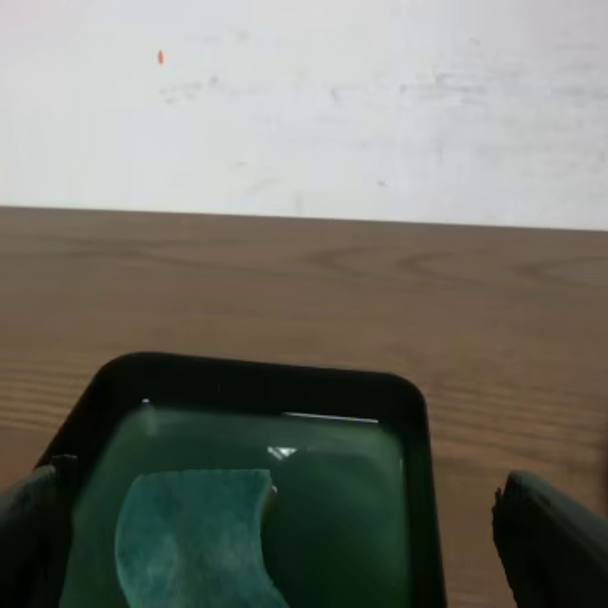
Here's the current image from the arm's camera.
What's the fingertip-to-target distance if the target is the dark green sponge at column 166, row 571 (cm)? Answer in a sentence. The gap between the jaw tips and the dark green sponge at column 166, row 571 is about 16.1 cm.
